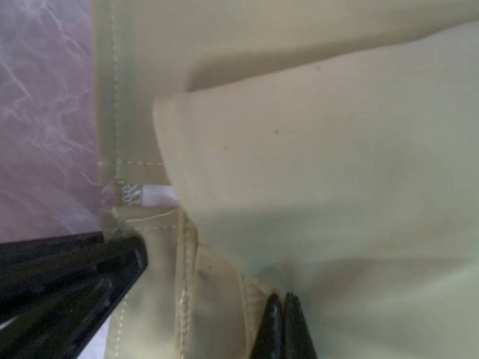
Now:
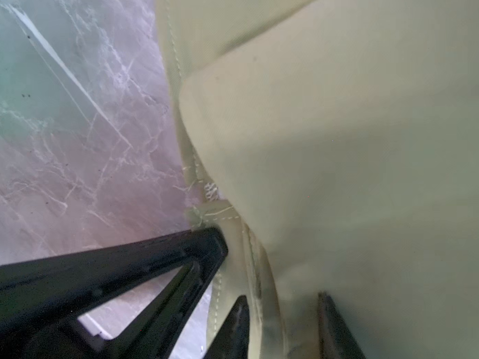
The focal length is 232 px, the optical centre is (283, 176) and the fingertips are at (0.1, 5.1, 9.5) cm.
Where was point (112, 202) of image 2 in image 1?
out of view
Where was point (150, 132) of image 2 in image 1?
[68, 88]
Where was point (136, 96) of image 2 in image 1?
[52, 34]
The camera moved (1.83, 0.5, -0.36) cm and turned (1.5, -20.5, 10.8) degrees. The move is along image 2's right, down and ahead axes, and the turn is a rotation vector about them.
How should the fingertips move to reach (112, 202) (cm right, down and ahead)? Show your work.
Match in image 1: out of view, so can't triangulate
Depth ~ 14.1 cm
Right of the camera = (x - centre x) * depth / focal length = (112 - 283) * 14.1 / 232 = -10.4 cm
Down from the camera = (y - centre y) * depth / focal length = (202 - 176) * 14.1 / 232 = 1.6 cm
From the fingertips = (right, down, depth) - fingertips = (-10.4, 1.6, 14.1) - (0.1, 5.1, 9.5) = (-10.5, -3.5, 4.6) cm
Between the fingers? no
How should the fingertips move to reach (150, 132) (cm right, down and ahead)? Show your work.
Match in image 1: (68, 88)
Lens distortion: small
With the camera's turn undone = (68, 88) rotated by (-1.5, 20.5, -10.8) degrees = (180, 139)
Parallax in x = 180 - 150 = 30 px
Pixels from centre = 180 - 283 = -103 px
Depth = (focal length * move right - pixels from centre * move ahead) / parallax = (232 * 1.83 - (-103) * (-0.36)) / 30 = (424.56 - 37.08) / 30 = 387.48 / 30 = 12.9 cm
Right of the camera = (x - centre x) * depth / focal length = (150 - 283) * 12.9 / 232 = -7.4 cm
Down from the camera = (y - centre y) * depth / focal length = (132 - 176) * 12.9 / 232 = -2.4 cm
From the fingertips = (right, down, depth) - fingertips = (-7.4, -2.4, 12.9) - (0.1, 5.1, 9.5) = (-7.5, -7.5, 3.4) cm
Between the fingers? no
